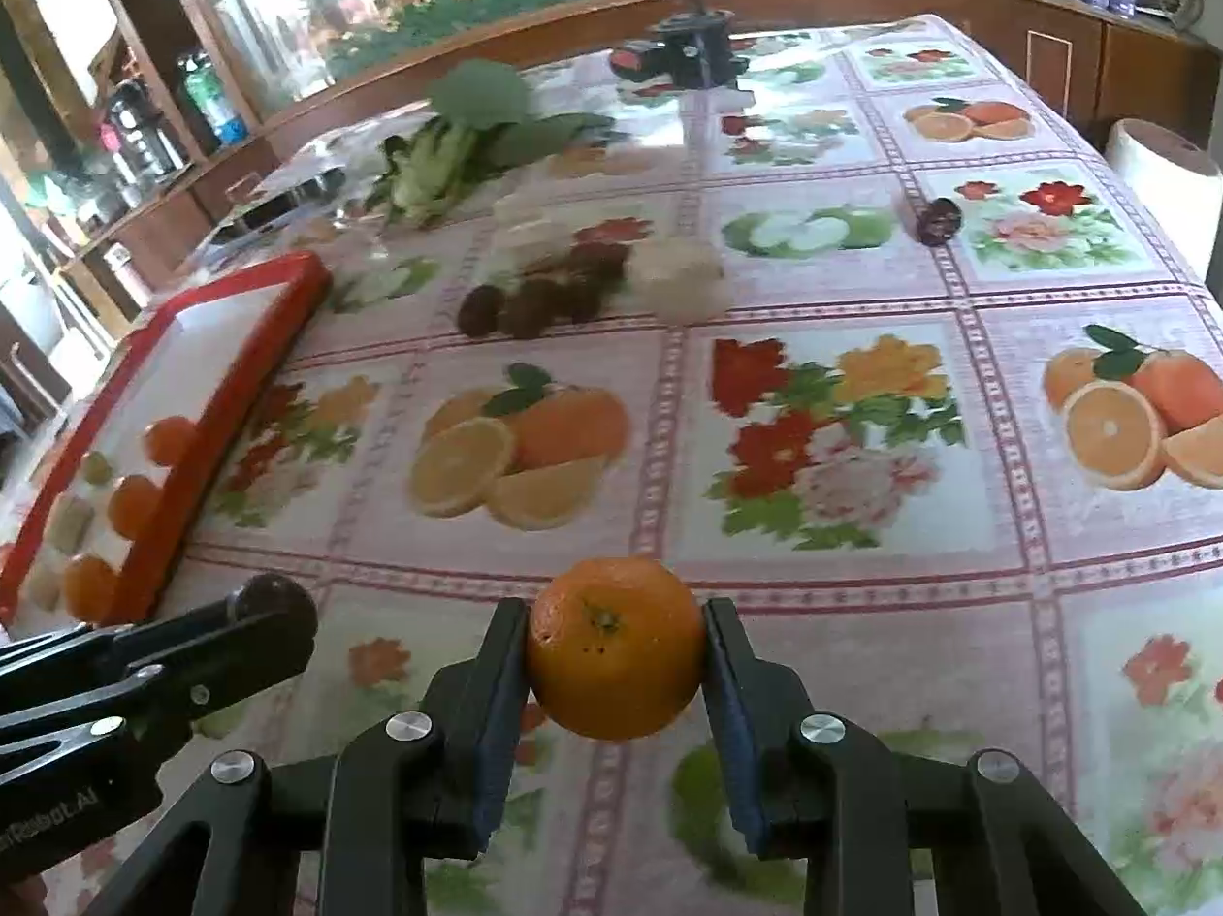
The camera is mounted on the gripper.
From where the picture was taken, the dark round fruit @ (480, 306) is about 27 cm away.
The camera is separated from the orange @ (615, 635) by 10 cm.
The distance of the orange @ (615, 635) from the dark round fruit @ (480, 306) is about 20 cm.
Edge to edge, the orange @ (615, 635) spans 3 cm.
